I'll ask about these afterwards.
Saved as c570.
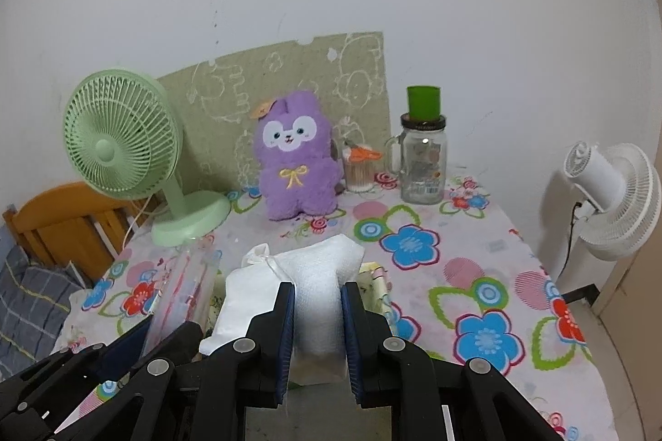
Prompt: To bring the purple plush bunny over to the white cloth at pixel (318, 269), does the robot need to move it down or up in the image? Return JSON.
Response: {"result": "down"}

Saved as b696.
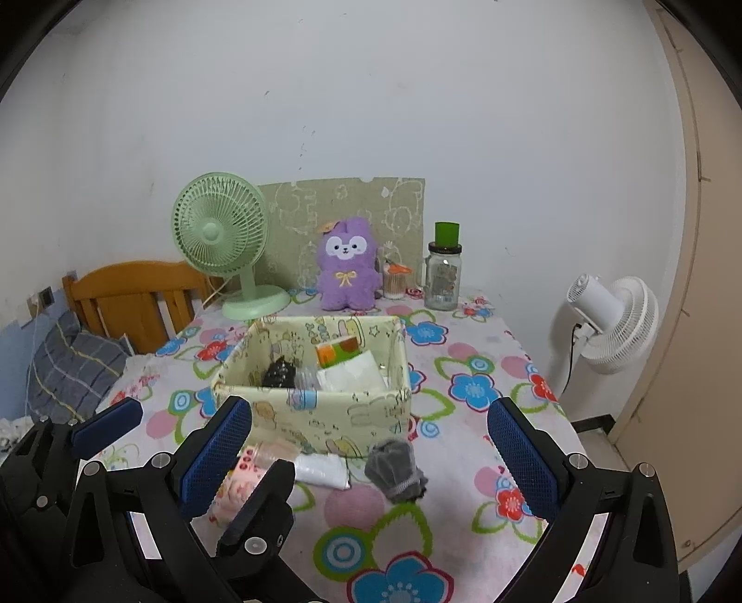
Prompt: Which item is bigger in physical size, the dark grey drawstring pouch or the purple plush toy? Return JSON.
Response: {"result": "purple plush toy"}

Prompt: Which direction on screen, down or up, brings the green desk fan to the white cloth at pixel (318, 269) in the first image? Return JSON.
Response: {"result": "down"}

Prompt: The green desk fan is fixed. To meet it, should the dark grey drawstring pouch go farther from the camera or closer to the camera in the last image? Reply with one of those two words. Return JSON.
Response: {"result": "farther"}

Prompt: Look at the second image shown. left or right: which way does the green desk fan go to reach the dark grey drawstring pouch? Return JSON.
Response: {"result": "right"}

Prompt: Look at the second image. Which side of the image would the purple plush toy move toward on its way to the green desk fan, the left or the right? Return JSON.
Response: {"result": "left"}

